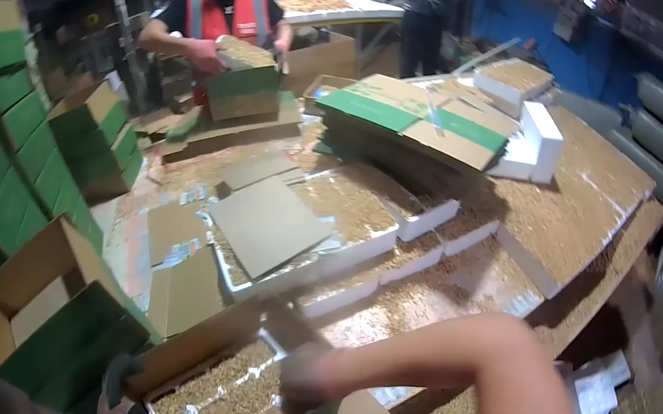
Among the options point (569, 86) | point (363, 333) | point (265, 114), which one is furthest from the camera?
point (569, 86)

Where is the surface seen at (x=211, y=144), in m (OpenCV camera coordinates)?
(-0.442, -0.235, 1.153)

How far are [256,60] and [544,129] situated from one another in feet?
3.171

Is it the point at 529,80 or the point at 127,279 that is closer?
the point at 127,279

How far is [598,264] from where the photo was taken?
0.869m

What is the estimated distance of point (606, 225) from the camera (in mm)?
801

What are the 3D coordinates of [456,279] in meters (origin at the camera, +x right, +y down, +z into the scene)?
(0.310, 0.177, 0.765)

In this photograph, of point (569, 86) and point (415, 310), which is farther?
point (569, 86)

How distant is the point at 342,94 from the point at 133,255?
0.728 metres

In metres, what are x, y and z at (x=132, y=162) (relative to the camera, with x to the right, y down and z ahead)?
(-0.729, -0.174, 1.045)

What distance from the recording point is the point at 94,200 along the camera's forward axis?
2.846ft

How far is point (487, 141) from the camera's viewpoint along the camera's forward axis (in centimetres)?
64.4

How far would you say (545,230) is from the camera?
786 mm

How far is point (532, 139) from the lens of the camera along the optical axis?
90.3cm

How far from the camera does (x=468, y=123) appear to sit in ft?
2.293

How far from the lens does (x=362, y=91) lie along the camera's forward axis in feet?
2.676

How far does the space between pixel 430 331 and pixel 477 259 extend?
0.596 m

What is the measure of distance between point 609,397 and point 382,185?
57.55 inches

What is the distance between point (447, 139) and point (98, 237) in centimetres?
101.5

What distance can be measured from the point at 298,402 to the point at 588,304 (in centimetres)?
89.3

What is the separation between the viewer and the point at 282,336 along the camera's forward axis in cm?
47.5

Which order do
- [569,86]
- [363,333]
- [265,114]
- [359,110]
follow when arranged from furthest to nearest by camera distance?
[569,86] → [265,114] → [359,110] → [363,333]

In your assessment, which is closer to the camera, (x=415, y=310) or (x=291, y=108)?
(x=415, y=310)
